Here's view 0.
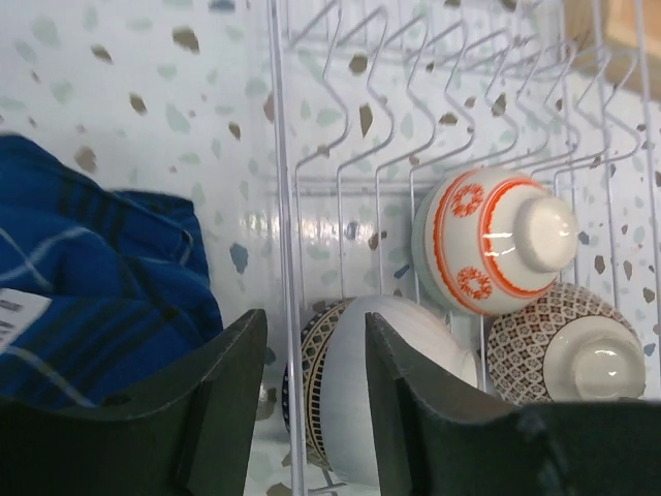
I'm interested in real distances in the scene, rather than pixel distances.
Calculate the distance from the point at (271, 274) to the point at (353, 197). approximately 8.8 centimeters
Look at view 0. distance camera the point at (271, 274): approximately 29.6 centimeters
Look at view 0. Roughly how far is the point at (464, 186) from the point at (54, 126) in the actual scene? approximately 27.2 centimeters
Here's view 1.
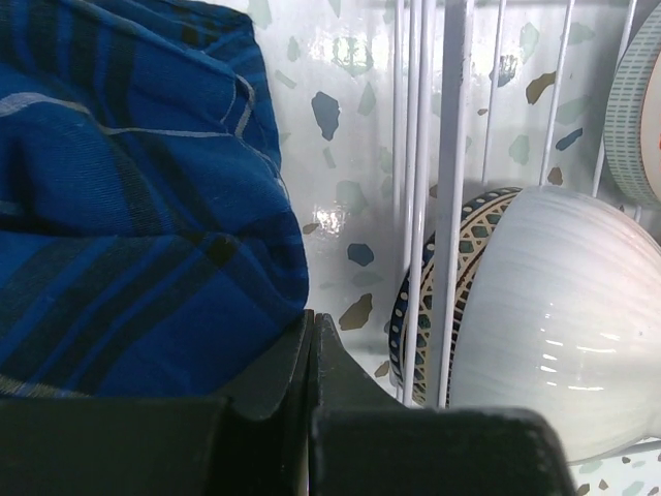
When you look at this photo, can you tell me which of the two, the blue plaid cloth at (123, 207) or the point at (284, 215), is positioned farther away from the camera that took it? the point at (284, 215)
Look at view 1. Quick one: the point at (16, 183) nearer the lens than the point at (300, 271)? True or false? true
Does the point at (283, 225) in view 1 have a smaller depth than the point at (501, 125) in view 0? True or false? true
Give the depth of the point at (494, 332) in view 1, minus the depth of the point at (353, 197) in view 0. -18.4 centimeters
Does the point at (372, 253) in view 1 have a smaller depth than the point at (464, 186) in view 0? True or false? true
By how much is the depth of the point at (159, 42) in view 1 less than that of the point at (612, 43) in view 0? 24.1 centimeters
